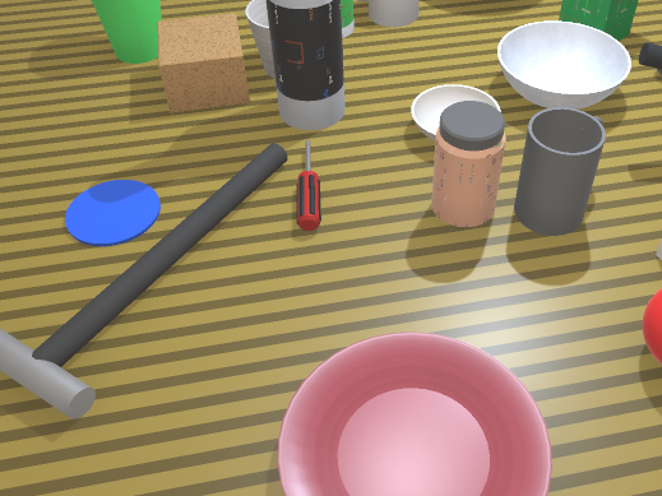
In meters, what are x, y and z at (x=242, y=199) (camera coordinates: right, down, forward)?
(-0.087, -0.048, 0.753)

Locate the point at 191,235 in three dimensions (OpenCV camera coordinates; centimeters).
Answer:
(-12.9, -1.2, 70.9)

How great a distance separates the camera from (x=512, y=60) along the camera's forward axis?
34.57 inches

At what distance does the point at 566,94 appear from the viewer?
0.786 meters

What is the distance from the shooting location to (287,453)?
1.817ft

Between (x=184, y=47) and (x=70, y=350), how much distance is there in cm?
37.9

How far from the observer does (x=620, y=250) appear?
0.696 meters

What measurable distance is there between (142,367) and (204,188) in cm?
22.0

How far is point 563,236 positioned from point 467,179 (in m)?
0.120

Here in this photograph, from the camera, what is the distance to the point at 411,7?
0.970 metres

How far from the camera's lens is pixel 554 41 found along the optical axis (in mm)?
894

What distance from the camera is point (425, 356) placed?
61.0cm

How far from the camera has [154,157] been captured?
0.820 m

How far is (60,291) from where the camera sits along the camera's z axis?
2.288ft

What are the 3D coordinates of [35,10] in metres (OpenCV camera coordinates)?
(-0.402, -0.324, 1.045)
